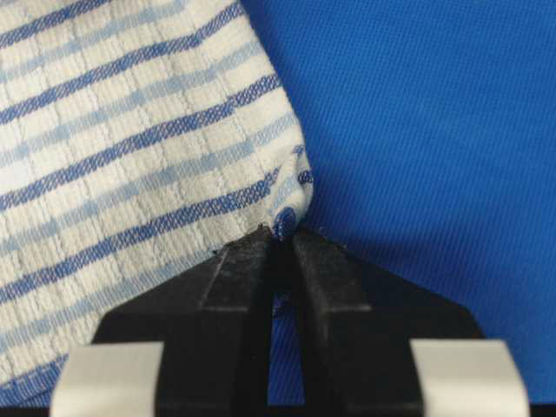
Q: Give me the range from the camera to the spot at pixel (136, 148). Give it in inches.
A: 6.3 inches.
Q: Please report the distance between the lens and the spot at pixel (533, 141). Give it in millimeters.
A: That's 151 millimeters.
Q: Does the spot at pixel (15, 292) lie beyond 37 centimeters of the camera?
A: No.
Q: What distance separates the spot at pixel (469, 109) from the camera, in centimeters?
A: 15.3 centimeters.
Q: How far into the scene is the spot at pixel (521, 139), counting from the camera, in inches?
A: I'd estimate 5.9 inches.
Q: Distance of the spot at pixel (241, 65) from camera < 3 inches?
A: No.
